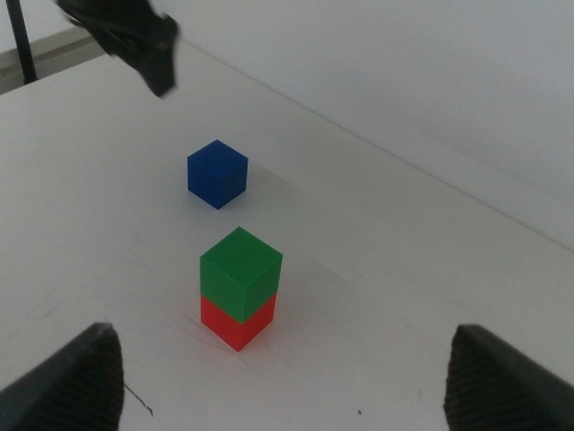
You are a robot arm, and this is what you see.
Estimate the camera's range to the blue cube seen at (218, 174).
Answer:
23.5 inches
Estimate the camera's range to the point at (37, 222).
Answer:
22.8 inches
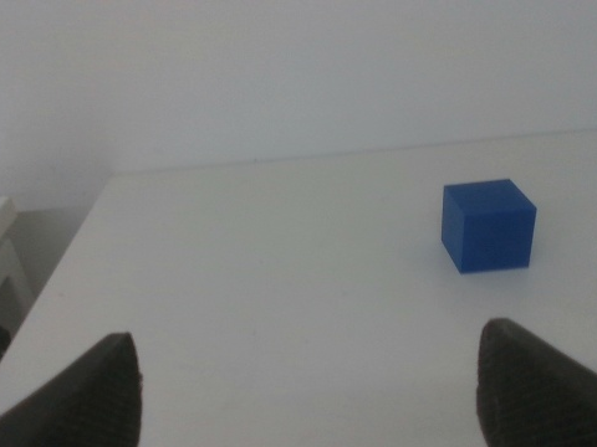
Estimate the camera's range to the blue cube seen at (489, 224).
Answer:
15.0 inches
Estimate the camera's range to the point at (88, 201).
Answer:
25.7 inches
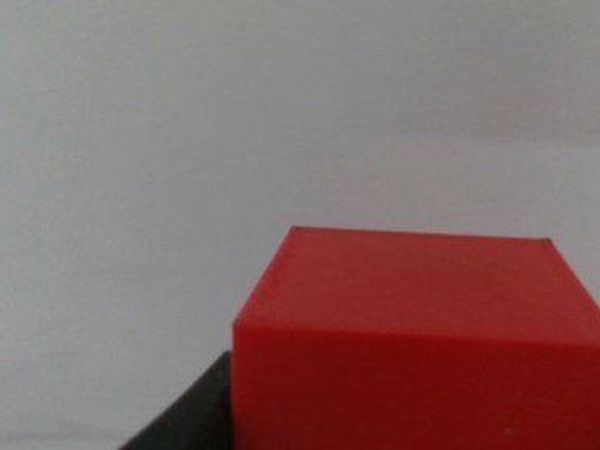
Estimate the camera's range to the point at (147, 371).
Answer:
8.9 inches
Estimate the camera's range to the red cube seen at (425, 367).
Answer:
3.8 inches
